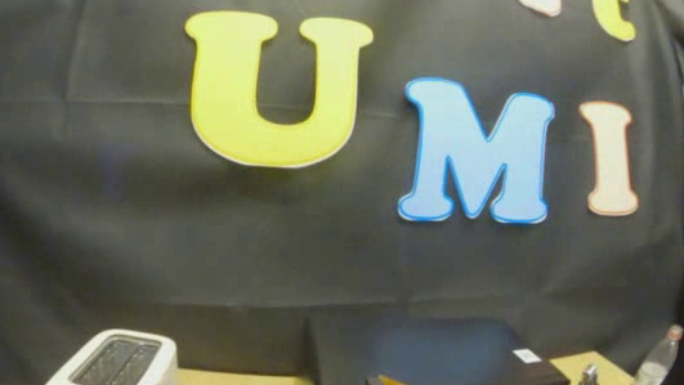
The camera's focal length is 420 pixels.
What distance separates point (438,37) from the camera, in centimeters? Format: JSON
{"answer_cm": 78.5}

Does point (309,27) or point (540,110) sit farther from the camera? Format: JSON
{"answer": "point (540,110)"}

Report the point-to-point distance between point (540,110) and point (309,27). [centimeters] Format: JSON
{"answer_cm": 53.5}

At what distance from the camera does point (542,339) appear, in centimeters? Format: JSON
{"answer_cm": 87.5}

From the camera, how far is point (503,97), in centimeters? Format: JSON
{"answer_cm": 82.8}

So how far away from us is point (132,159) in this picture, in centimeters? Format: JSON
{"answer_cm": 65.4}

How far is point (501,23) from where the picture was taken, in centimeters? Format: JSON
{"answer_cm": 81.2}

How far are point (438,37) and point (132,159) from each other, in centimeters? Format: JSON
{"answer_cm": 65.8}

